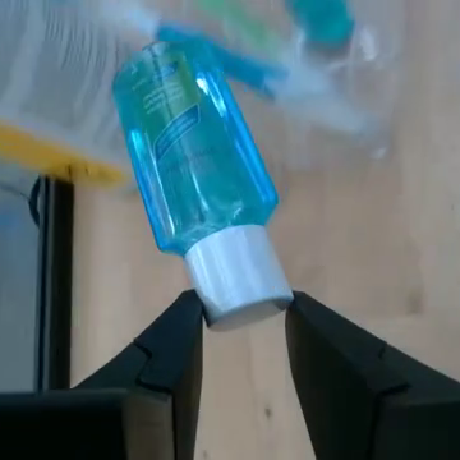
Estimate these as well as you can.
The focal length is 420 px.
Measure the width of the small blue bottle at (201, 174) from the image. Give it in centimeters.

3.2 centimeters.

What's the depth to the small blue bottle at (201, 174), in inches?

3.9 inches.

